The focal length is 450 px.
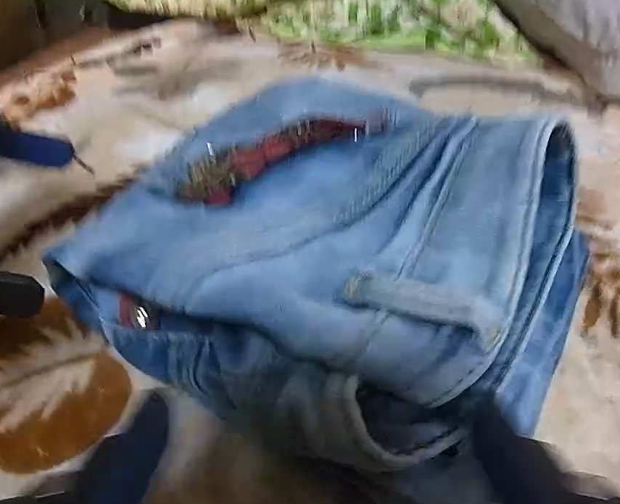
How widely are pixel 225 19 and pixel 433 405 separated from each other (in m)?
0.612

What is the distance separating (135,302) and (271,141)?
9.8 cm

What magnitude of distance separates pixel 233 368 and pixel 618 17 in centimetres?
47.2

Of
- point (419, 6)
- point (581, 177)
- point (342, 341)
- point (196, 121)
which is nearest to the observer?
point (342, 341)

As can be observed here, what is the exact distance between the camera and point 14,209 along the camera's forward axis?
296 mm

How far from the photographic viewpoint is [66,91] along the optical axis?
0.441 meters

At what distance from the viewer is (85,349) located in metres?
0.203

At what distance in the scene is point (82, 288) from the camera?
0.161m

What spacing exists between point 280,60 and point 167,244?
14.65 inches

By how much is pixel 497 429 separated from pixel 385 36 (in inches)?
20.15

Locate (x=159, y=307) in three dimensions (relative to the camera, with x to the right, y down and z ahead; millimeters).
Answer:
(-52, 19, 147)

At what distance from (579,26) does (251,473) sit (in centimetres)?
49.0

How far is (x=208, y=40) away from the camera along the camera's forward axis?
541 millimetres

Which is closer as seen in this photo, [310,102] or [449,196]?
[449,196]

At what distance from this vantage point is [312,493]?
0.152 metres

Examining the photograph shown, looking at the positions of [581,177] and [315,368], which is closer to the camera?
[315,368]

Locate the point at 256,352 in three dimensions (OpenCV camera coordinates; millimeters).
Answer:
(-17, 32, 139)

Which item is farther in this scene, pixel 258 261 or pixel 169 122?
pixel 169 122

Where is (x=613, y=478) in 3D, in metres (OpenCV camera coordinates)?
(0.129, 0.095, 0.139)

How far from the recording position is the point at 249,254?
150mm

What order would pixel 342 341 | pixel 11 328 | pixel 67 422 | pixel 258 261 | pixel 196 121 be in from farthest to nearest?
pixel 196 121
pixel 11 328
pixel 67 422
pixel 258 261
pixel 342 341

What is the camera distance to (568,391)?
0.175 m

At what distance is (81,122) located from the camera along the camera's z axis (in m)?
0.384
